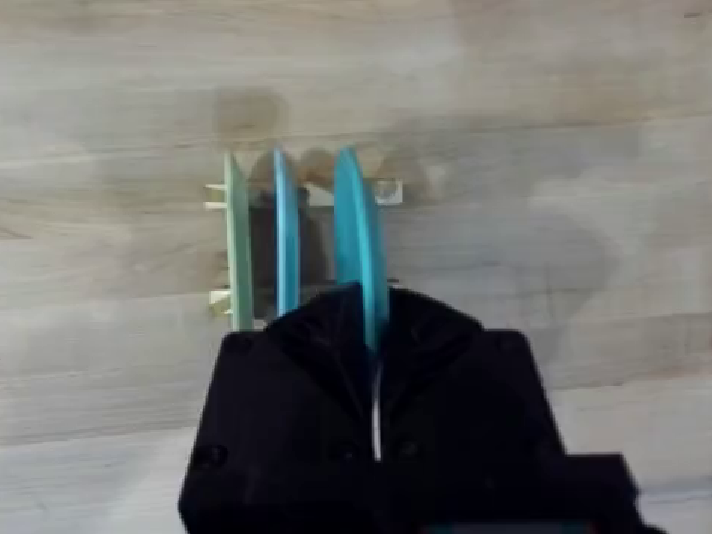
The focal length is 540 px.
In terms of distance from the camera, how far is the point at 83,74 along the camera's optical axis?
1.154 feet

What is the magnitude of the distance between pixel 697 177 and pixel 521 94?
0.14 m

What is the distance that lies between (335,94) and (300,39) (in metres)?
0.04

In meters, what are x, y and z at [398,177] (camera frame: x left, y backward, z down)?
(-0.029, -0.366, -0.061)

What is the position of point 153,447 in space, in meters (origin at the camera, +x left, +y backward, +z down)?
(0.138, -0.376, 0.123)

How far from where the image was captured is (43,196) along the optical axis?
0.36 metres

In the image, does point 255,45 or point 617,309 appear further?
point 617,309

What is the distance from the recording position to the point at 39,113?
0.35m

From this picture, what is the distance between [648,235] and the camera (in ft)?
1.23

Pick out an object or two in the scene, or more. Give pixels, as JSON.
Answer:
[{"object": "dish rack", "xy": [306, 200]}, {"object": "turquoise plate", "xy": [352, 239]}]

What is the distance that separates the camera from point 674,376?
0.39m

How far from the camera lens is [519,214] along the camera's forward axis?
1.217ft

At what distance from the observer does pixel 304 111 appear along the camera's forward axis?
35.9 centimetres

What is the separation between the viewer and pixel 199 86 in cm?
35.5

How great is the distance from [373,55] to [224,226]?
150 mm

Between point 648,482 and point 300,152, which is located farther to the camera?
point 648,482

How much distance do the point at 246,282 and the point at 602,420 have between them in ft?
0.93
